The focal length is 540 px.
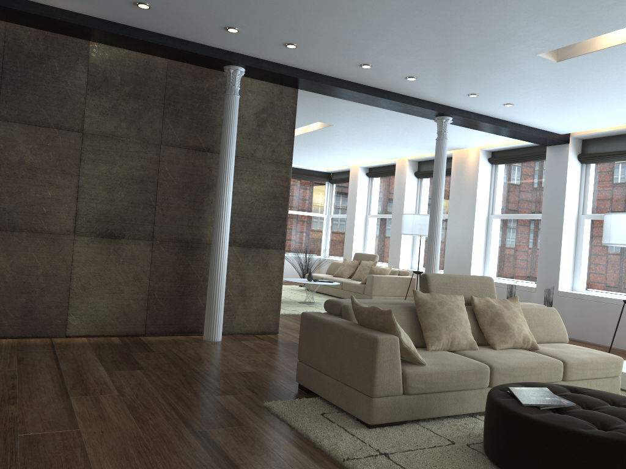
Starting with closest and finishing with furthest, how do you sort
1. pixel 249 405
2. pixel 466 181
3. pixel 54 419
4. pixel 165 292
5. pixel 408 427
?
1. pixel 54 419
2. pixel 408 427
3. pixel 249 405
4. pixel 165 292
5. pixel 466 181

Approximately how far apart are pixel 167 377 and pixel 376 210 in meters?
9.34

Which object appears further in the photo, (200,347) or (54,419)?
(200,347)

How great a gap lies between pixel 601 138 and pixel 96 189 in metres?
6.99

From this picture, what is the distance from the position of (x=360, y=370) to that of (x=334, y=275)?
320 inches

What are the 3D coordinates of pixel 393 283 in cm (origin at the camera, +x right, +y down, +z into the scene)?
(148, 91, 1000)

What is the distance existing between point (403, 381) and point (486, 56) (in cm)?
328

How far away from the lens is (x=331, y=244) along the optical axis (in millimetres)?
14653

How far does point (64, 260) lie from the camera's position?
5.24 m

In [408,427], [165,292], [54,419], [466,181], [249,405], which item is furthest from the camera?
[466,181]

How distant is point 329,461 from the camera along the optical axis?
2825mm

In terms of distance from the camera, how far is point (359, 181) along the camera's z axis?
43.1 ft

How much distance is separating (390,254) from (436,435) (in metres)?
8.57

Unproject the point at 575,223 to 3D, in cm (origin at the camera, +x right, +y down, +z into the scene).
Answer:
(400, -17, 827)

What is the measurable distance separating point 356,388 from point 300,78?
369 centimetres

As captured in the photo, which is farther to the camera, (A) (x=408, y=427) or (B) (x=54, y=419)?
(A) (x=408, y=427)

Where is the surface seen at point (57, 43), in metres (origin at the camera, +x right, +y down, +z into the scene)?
(-2.43, -1.81, 5.15)

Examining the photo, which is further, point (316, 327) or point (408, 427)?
point (316, 327)

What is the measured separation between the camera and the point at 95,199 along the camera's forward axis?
536 cm

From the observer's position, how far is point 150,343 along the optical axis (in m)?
5.33

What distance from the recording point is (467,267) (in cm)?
976

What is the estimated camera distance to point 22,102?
5.03 meters

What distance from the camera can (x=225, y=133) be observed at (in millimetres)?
5693
